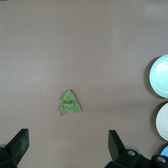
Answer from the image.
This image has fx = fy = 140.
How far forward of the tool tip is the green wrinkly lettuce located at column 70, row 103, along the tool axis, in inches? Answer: 17.4 in
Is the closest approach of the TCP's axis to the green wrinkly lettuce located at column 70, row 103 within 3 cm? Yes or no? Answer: no
